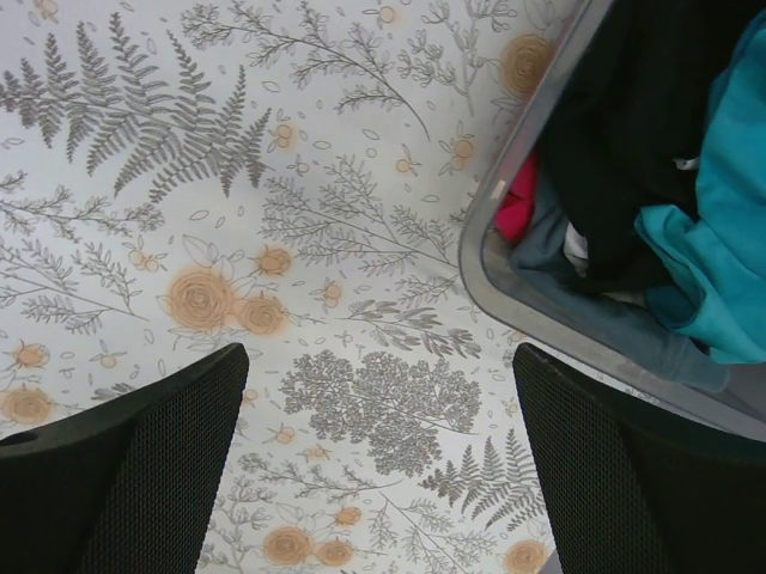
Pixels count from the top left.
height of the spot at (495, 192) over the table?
It's 0.085 meters up.
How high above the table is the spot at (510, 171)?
Its height is 0.085 meters.
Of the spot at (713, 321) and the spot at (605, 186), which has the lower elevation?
It's the spot at (605, 186).
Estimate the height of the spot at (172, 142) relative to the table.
It's 0.000 meters up.
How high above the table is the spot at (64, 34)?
It's 0.000 meters up.
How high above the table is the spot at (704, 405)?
It's 0.084 meters up.
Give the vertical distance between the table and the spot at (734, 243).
It's 0.101 meters up.
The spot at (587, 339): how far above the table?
It's 0.084 meters up.
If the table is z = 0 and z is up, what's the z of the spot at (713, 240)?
It's 0.095 meters up.
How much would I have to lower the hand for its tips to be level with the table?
The drop is 0.179 meters.
